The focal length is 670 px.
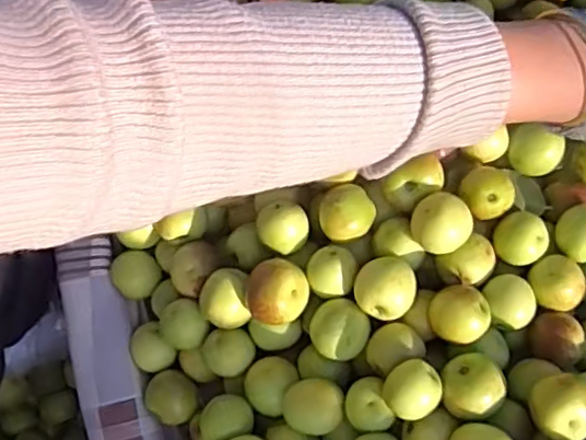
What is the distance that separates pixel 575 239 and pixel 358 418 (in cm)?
16.6

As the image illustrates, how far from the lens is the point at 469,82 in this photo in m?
0.288

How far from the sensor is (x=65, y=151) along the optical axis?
210 millimetres

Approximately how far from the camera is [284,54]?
250 millimetres

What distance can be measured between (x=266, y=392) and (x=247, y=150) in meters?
0.188

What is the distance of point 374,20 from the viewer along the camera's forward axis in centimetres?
28.1

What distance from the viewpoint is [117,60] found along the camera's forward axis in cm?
22.2

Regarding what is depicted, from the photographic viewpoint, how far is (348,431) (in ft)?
1.250

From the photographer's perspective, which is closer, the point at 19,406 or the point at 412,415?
the point at 412,415

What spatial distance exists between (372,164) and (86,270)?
235 millimetres

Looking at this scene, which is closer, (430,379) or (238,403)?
(430,379)

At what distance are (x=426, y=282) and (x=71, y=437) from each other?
435 mm

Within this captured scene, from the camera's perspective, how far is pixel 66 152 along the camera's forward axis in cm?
21.1

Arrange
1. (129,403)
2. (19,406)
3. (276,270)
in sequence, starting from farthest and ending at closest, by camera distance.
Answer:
1. (19,406)
2. (129,403)
3. (276,270)

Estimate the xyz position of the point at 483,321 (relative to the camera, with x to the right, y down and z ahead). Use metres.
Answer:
(0.106, 0.056, 0.361)

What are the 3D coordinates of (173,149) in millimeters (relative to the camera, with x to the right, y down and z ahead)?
(-41, -24, 233)

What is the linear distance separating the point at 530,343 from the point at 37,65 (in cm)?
30.0

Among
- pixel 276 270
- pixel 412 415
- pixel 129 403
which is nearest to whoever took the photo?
pixel 412 415

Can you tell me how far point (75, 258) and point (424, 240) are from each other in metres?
0.235

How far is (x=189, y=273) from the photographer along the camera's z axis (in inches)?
16.73

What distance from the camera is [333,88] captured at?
25.8 cm

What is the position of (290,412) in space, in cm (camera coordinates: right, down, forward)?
(-0.1, 10.8, 37.6)

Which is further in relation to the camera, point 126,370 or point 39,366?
point 39,366
